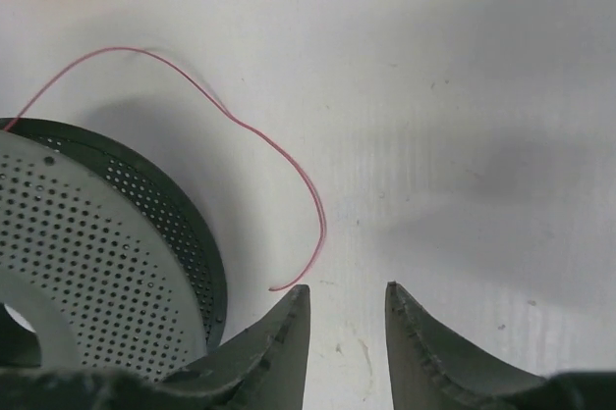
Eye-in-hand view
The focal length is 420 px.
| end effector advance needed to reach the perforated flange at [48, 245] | 27 mm |
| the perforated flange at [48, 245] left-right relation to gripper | left |
